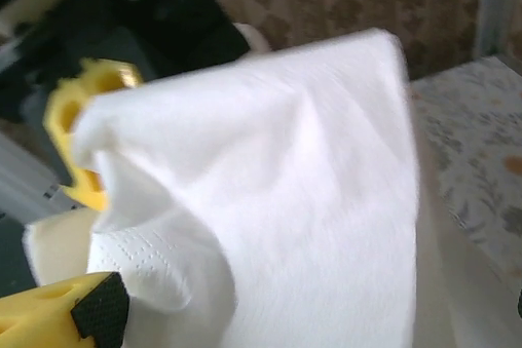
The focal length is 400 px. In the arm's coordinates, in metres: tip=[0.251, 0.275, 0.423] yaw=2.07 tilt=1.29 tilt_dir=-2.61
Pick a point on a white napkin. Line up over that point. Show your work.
White napkin: at (261, 178)
Where the gripper would land: (327, 297)
Error right in the picture ≈ -0.015 m
Error up in the picture ≈ 0.026 m
Picture right, in the arm's axes = (cos(yaw), sin(yaw)) = (cos(2.07), sin(2.07)) = (-0.479, 0.878)
Picture up, in the arm's axes = (-sin(yaw), cos(yaw)) = (-0.878, -0.479)
Move = error right * picture right + error up * picture up = -0.015 * (-0.479, 0.878) + 0.026 * (-0.878, -0.479) = (-0.016, -0.026) m
Goal = tip + move = (0.251, 0.275) + (-0.016, -0.026) = (0.235, 0.249) m
Length of the move = sqrt((-0.016)^2 + (-0.026)^2) = 0.031 m
Lined up before moving (within 0.02 m)? 0.031 >= 0.02, so no
